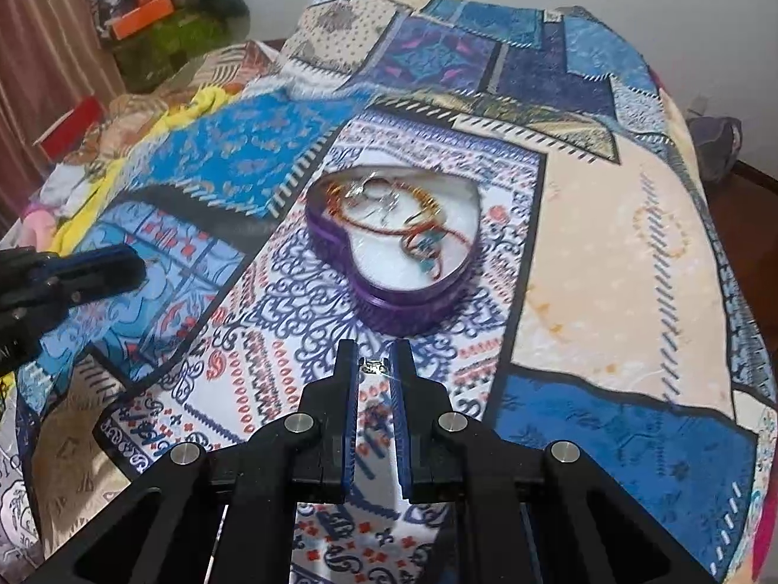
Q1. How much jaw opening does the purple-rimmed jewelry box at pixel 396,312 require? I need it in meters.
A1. The purple-rimmed jewelry box at pixel 396,312 is approximately 0.091 m in width.

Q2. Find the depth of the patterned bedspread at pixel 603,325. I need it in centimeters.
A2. The z-distance from the camera to the patterned bedspread at pixel 603,325 is 17.6 cm.

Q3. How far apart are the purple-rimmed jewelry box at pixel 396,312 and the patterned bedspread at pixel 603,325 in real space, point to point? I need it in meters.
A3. Taking depth into account, the purple-rimmed jewelry box at pixel 396,312 and the patterned bedspread at pixel 603,325 are 0.123 m apart.

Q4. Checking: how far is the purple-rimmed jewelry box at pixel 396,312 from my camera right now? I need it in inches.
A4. In camera coordinates, the purple-rimmed jewelry box at pixel 396,312 has a depth of 6.7 in.

